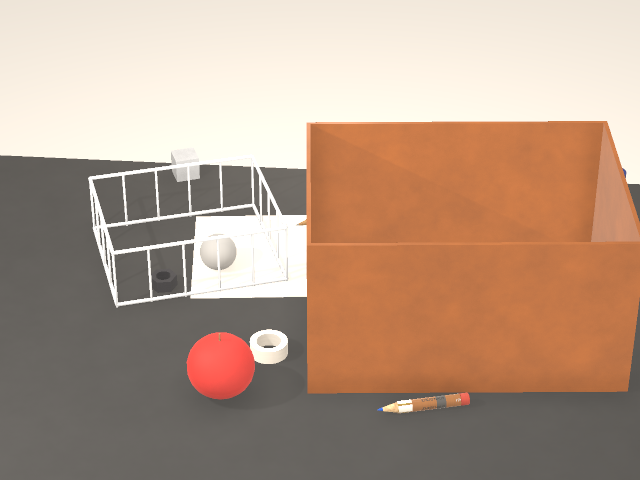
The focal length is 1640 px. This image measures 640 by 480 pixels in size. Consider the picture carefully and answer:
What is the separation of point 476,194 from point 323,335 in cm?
36.3

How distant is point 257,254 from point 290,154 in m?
1.503

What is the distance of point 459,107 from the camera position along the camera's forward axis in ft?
13.095

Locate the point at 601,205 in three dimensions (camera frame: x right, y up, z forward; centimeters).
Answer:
(37.7, 4.6, 219.8)

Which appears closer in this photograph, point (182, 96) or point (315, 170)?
point (315, 170)

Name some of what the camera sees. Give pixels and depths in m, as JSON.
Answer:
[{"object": "cube", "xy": [185, 159], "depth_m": 2.468}, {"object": "marker", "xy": [428, 403], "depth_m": 2.013}]

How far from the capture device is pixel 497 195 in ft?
7.345

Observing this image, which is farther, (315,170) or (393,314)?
(315,170)

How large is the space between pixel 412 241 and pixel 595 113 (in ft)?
5.896

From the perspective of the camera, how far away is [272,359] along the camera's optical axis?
2097 mm

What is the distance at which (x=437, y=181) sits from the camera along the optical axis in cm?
222.6

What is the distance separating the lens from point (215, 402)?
203.5cm

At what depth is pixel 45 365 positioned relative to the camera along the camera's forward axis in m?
2.098

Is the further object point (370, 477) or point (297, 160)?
point (297, 160)

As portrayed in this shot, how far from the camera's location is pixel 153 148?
3.824 meters

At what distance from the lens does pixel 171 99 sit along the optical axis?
4.027 m

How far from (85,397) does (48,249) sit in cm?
34.8

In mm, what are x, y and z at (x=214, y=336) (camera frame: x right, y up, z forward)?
(-130, -119, 2021)
